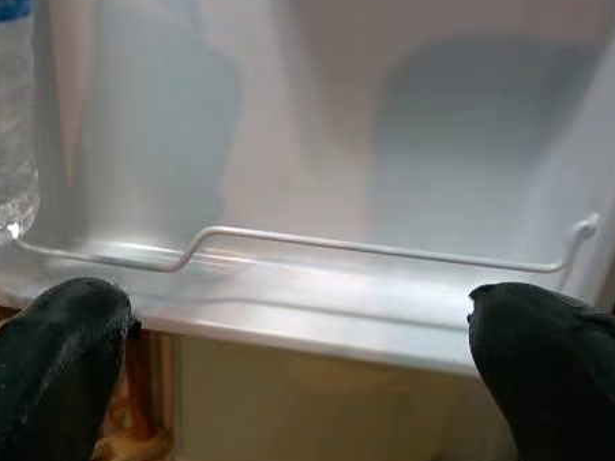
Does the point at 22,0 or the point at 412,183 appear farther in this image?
the point at 412,183

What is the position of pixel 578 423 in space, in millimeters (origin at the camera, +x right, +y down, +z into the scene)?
(35, 25, 74)

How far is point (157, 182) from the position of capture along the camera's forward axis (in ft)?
0.905

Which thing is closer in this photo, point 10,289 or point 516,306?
point 516,306

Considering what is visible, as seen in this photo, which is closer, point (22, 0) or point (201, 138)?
point (22, 0)

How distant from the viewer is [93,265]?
0.269 meters

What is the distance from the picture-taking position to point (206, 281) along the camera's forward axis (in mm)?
263

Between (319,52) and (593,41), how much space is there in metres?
0.110

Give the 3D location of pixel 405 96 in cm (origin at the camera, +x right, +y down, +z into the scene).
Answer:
(4.3, -6.0, 25.2)

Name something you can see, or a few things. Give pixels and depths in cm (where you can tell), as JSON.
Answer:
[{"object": "door shelf", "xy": [366, 321], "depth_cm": 25.2}, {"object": "wire rail", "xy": [300, 242]}]

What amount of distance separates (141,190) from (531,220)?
189 millimetres

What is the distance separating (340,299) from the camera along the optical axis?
0.260m

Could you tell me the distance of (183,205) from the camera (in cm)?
27.8

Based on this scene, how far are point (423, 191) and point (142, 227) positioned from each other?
143mm

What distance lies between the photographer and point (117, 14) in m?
0.250

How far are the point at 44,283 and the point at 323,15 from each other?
18.0 centimetres

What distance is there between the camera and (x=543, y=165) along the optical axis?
0.253 meters

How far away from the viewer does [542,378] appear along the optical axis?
0.269 ft
